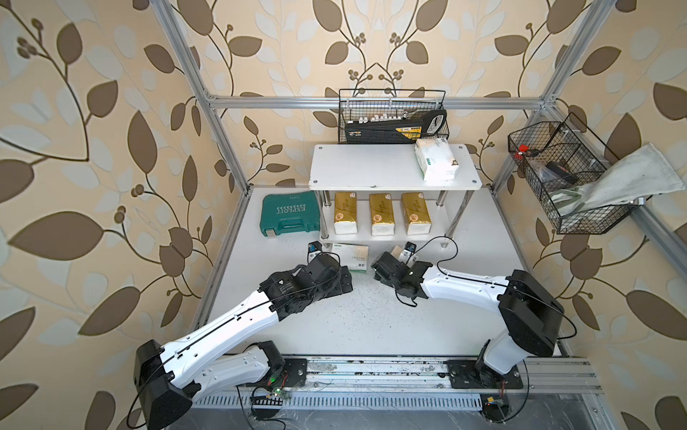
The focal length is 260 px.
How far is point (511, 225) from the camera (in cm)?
115.5
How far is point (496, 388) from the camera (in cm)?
66.3
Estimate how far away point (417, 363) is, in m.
0.781
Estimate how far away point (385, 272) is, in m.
0.695
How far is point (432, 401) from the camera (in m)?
0.717
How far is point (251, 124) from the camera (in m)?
1.018
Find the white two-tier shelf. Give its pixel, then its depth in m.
(365, 170), 0.796 m
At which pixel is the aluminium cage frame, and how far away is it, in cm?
(219, 107), 96.6 cm
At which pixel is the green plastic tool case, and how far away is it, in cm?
(291, 212), 107.0 cm
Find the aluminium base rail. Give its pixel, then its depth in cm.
(331, 383), 74.0 cm
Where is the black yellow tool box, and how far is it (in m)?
(403, 127), 0.826 m
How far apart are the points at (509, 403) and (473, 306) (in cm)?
42.2
